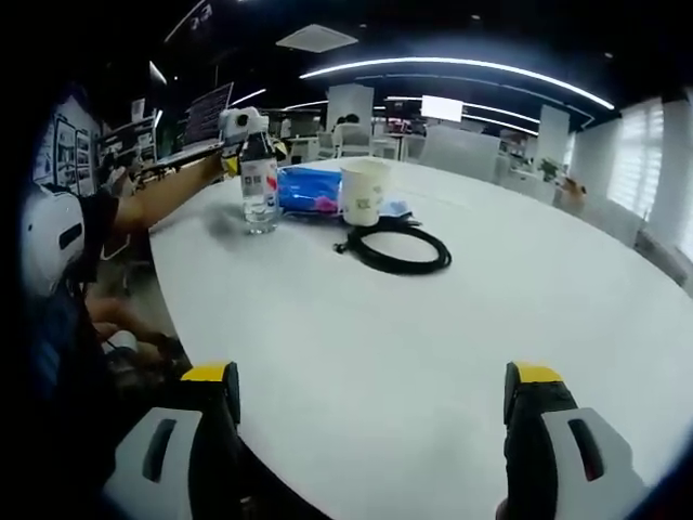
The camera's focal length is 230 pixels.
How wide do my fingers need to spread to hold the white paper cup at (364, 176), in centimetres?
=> About 5.7 centimetres
